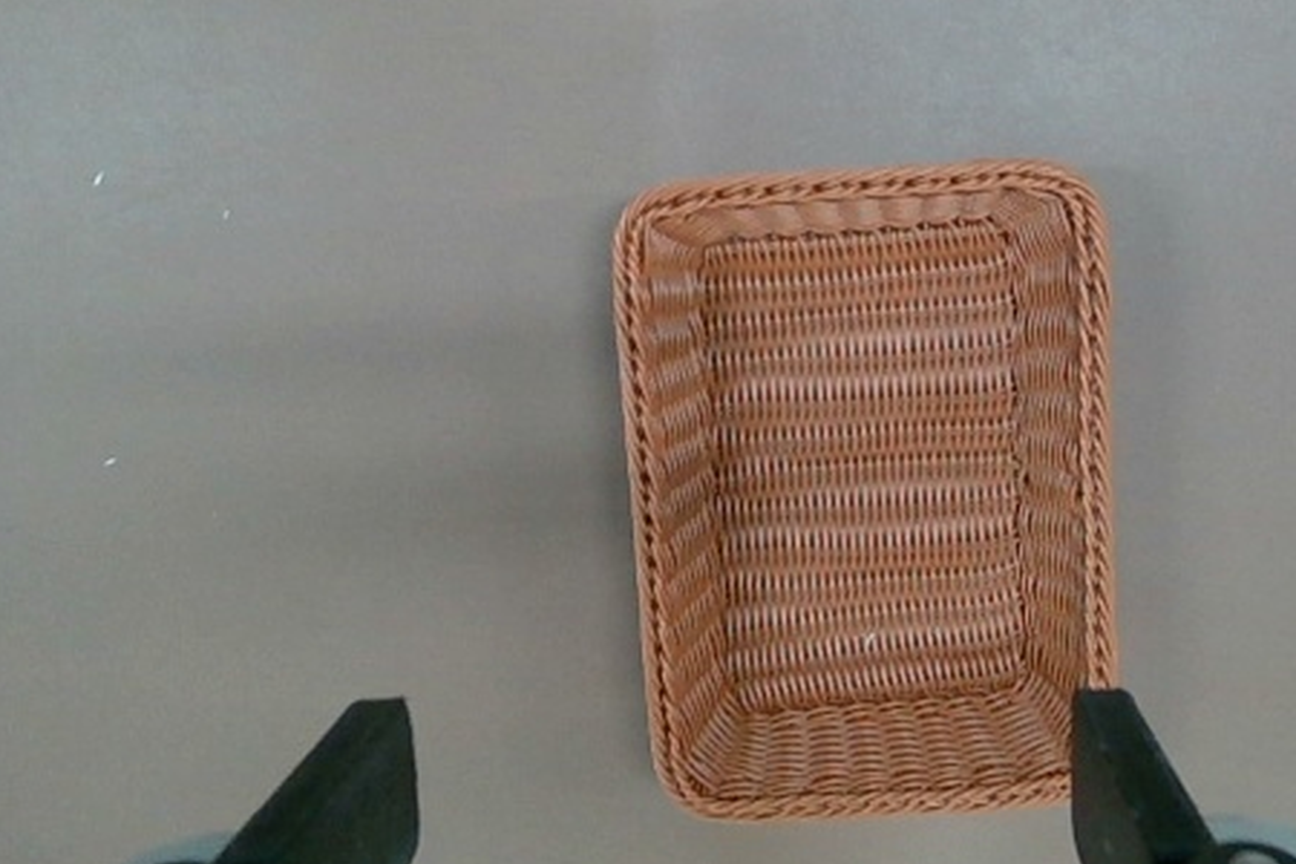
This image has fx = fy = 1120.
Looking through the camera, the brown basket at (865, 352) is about 60.9 cm away.
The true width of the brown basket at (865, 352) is 23.9 cm.
